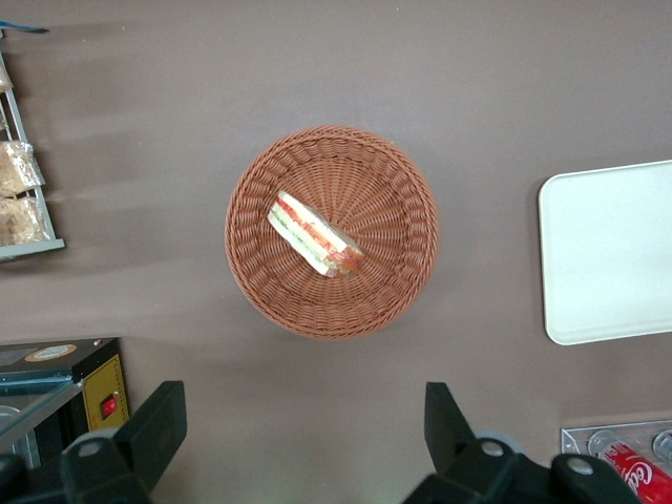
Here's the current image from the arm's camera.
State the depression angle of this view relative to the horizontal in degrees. 82
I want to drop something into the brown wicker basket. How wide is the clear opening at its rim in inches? 10.8
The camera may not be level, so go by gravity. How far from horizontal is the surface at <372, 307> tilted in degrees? 46
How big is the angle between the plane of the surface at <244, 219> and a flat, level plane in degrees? 56
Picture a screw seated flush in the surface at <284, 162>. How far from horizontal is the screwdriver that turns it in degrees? 33
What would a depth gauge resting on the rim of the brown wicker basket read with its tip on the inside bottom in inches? 1.7
